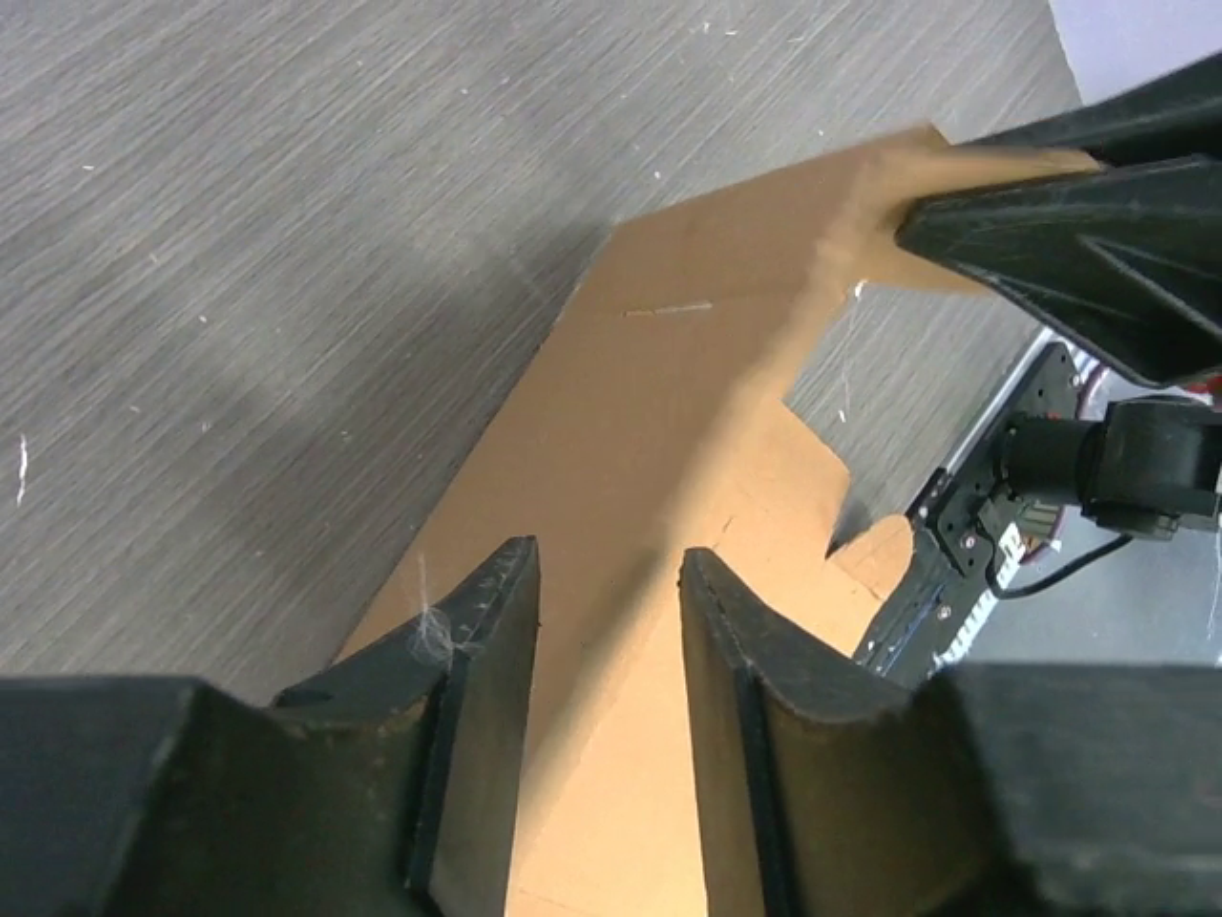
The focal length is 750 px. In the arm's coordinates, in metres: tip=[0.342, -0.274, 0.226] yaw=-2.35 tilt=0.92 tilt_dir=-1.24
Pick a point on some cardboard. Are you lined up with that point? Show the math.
Cardboard: pixel (646, 440)
Where the gripper would land if it went straight down: (366, 462)
Gap right in the picture: about 0.031 m
Gap up in the picture: about 0.020 m
Picture right, in the arm's axes = (cos(yaw), sin(yaw)) = (cos(-2.35), sin(-2.35)) = (-0.703, -0.711)
Picture up, in the arm's axes = (-sin(yaw), cos(yaw)) = (0.711, -0.703)
Move = gap right * picture right + gap up * picture up = 0.031 * (-0.703, -0.711) + 0.020 * (0.711, -0.703) = (-0.008, -0.036) m
New position = tip + move = (0.342, -0.274) + (-0.008, -0.036) = (0.334, -0.310) m
Length of the move = sqrt((-0.008)^2 + (-0.036)^2) = 0.037 m
Lined up (within 0.02 m)? 0.037 >= 0.02, so no
